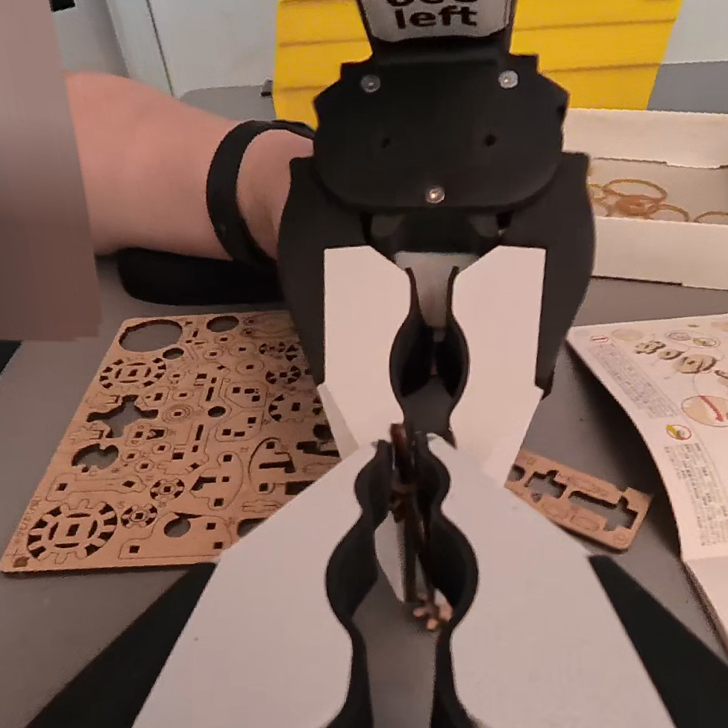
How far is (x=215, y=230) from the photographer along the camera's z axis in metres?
0.314

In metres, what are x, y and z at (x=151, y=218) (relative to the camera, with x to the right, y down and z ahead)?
(-0.109, -0.069, 0.349)

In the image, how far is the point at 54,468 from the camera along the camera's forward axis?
24.5 cm

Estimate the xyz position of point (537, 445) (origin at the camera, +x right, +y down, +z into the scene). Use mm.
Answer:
(72, 35, 242)

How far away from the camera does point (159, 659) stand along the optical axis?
0.074 meters

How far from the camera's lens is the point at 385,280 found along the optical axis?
180 mm

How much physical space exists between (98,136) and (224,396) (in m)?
0.166

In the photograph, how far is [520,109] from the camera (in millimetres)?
191

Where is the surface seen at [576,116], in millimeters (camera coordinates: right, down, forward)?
(158, -171, 480)

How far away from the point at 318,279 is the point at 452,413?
0.056 metres

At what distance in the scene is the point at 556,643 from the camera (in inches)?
2.86

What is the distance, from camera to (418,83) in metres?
0.199

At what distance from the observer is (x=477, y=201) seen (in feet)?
0.595

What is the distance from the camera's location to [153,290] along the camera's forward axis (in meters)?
0.354
